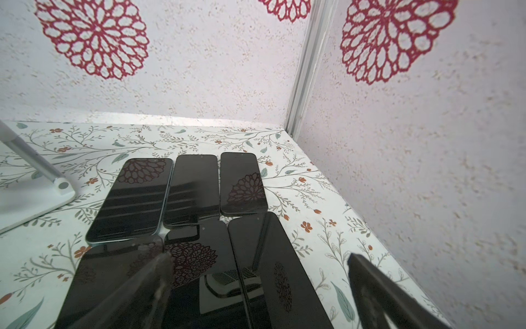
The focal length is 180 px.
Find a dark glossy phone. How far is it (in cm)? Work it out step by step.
Position in the image: (192, 201)
Endpoints: (169, 191), (218, 190)
Apparent span = sqrt((218 - 169)^2 + (191 - 190)^2) = 49 px
Actual span ≈ 7.2 cm
Depth = focal length * actual span / apparent span = 180 * 7.2 / 49 = 26.4 cm
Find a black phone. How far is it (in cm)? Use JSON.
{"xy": [110, 263], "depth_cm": 17.9}
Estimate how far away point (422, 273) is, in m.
0.272
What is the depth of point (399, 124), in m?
0.300
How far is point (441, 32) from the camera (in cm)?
24.8
